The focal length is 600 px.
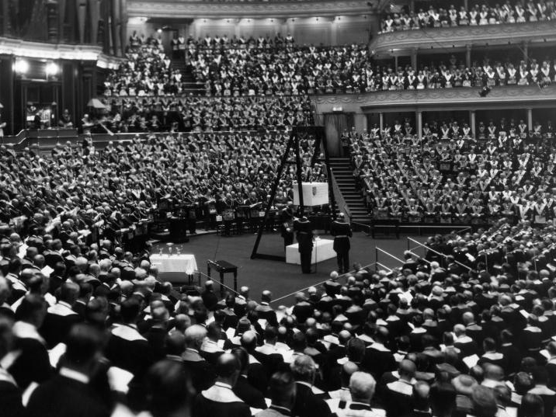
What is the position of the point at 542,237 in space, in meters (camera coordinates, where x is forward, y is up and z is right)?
(16.64, -0.79, 7.24)

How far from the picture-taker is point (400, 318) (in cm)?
859

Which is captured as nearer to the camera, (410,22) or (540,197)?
(540,197)

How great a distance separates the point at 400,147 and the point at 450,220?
647 cm

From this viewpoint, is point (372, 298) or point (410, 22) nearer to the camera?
point (372, 298)

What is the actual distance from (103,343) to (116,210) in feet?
51.7

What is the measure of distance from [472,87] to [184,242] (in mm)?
20943

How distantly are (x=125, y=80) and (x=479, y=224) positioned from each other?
22345 millimetres

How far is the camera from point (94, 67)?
33045mm

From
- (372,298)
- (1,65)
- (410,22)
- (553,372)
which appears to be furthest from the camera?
(410,22)

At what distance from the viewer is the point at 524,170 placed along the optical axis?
27.8 metres

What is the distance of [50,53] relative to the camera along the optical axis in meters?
31.2

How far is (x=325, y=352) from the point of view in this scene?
276 inches

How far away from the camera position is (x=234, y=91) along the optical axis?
3699cm

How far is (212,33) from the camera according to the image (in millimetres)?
46406

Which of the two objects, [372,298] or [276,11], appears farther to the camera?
[276,11]

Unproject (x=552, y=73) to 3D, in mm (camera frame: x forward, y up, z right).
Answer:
(35267, 7819, 15885)

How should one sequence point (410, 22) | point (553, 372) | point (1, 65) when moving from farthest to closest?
point (410, 22) > point (1, 65) > point (553, 372)

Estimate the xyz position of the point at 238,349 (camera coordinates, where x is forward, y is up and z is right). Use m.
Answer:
(5.81, -1.37, -0.39)

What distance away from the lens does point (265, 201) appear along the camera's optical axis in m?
26.6

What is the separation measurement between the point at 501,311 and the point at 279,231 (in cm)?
1803

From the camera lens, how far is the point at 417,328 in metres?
8.39

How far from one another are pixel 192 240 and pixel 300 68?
19.1 m
